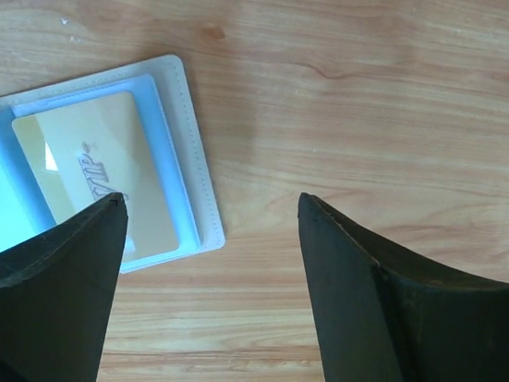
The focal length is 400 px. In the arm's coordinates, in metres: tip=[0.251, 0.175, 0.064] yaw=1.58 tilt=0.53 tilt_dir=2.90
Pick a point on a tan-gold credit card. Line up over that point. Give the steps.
Tan-gold credit card: at (84, 143)
Where the gripper would land: (186, 158)
Error right in the image ≈ -0.048 m
Error up in the image ≈ 0.011 m
Image right, in the arm's axes = (cos(yaw), sin(yaw)) = (cos(1.58), sin(1.58)) = (-0.009, 1.000)
Image up, in the arm's axes = (-sin(yaw), cos(yaw)) = (-1.000, -0.009)
Move = error right × image right + error up × image up = -0.048 × (-0.009, 1.000) + 0.011 × (-1.000, -0.009) = (-0.011, -0.048) m
Goal = tip + move = (0.251, 0.175) + (-0.011, -0.048) = (0.240, 0.127) m
Length of the move = √((-0.011)² + (-0.048)²) = 0.049 m
Lined up before moving (within 0.02 m)? 0.049 ≥ 0.02, so no
